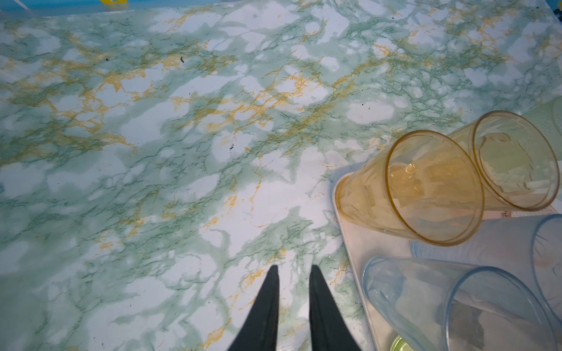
Counting everything to the gripper's right as seen by the camera, is the tall amber tumbler at (383, 199) one of the things counted?
Options: yes | no
=> yes
If the screen darkens row by row starting at the bottom, which of the frosted tumbler at (438, 296) or the tall amber tumbler at (383, 199) goes dark first?
Options: the frosted tumbler | the tall amber tumbler
=> the frosted tumbler
